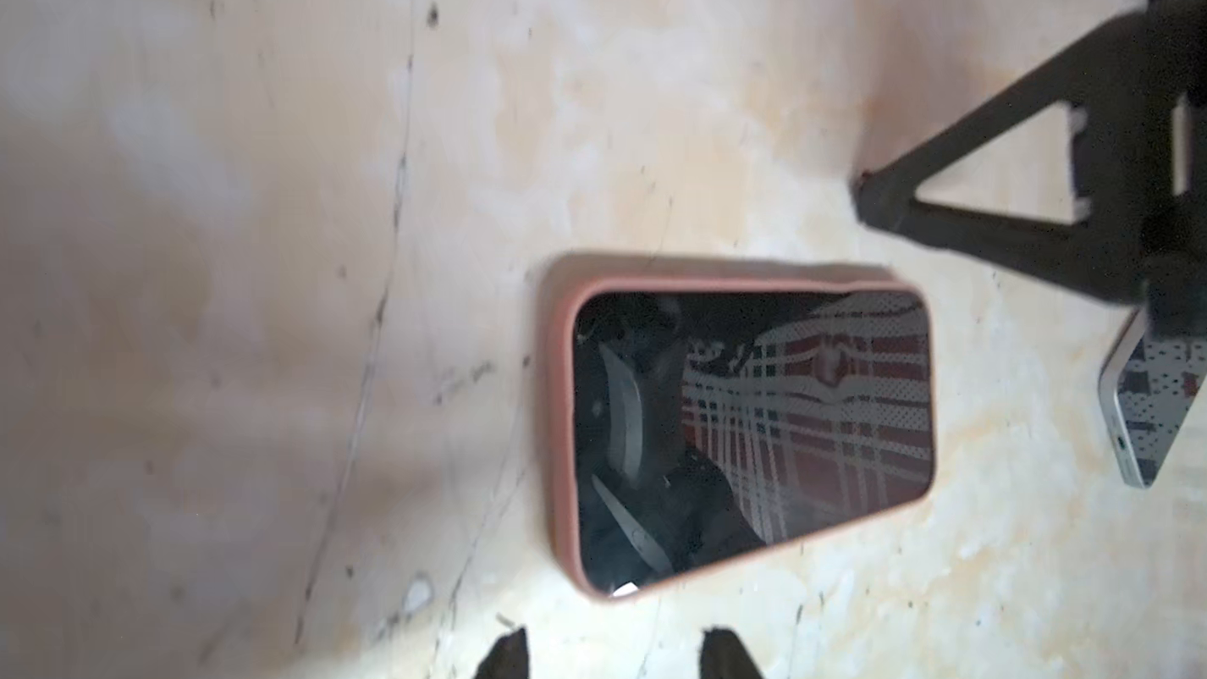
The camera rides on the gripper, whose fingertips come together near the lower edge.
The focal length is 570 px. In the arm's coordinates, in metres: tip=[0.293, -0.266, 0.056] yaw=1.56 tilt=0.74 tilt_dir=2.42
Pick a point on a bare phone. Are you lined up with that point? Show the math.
Bare phone: pixel (1154, 372)
Spot straight below the gripper: (505, 584)
Offset right in the image ≈ 0.370 m
Offset up in the image ≈ 0.048 m
Image right, in the arm's axes = (cos(yaw), sin(yaw)) = (cos(1.56), sin(1.56)) = (0.011, 1.000)
Image up, in the arm's axes = (-sin(yaw), cos(yaw)) = (-1.000, 0.011)
Move = offset right * image right + offset up * image up = 0.370 * (0.011, 1.000) + 0.048 * (-1.000, 0.011) = (-0.044, 0.371) m
Goal = tip + move = (0.293, -0.266) + (-0.044, 0.371) = (0.249, 0.105) m
Length of the move = sqrt((-0.044)^2 + 0.371^2) = 0.374 m
Lined up (within 0.02 m)? 0.374 >= 0.02, so no
